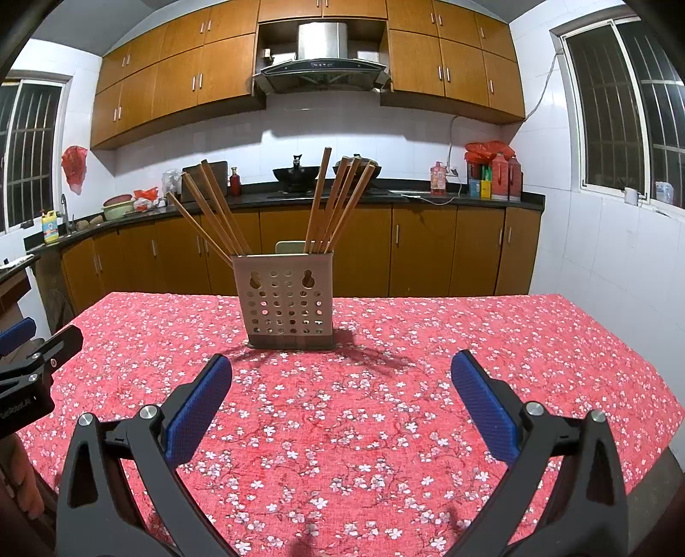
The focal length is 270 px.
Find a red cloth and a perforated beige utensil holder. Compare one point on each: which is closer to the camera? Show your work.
Red cloth: at (353, 449), depth: about 21.2 cm
Perforated beige utensil holder: at (284, 291), depth: about 33.5 cm
Compare the depths: 21.2 < 33.5
Closer: red cloth
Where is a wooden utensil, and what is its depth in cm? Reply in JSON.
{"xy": [308, 240], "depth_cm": 30.8}
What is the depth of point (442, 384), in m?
0.29
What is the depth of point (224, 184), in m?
1.82
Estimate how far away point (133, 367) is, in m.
0.29
